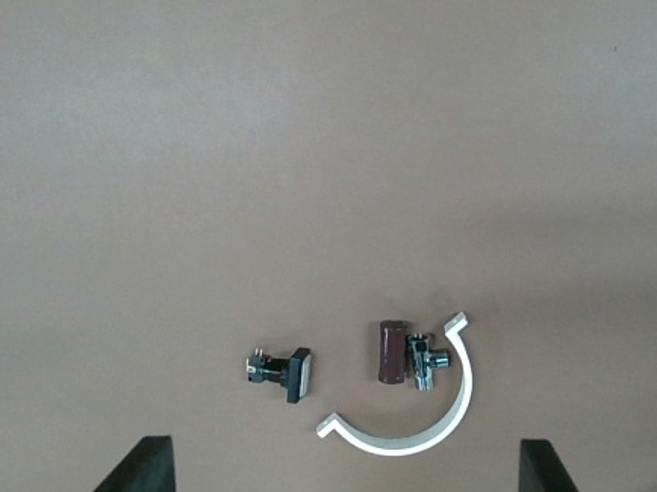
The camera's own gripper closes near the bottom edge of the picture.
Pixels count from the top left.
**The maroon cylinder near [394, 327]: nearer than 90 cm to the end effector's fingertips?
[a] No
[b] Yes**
b

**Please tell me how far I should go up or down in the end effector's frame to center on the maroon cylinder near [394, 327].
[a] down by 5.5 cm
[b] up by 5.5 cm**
a

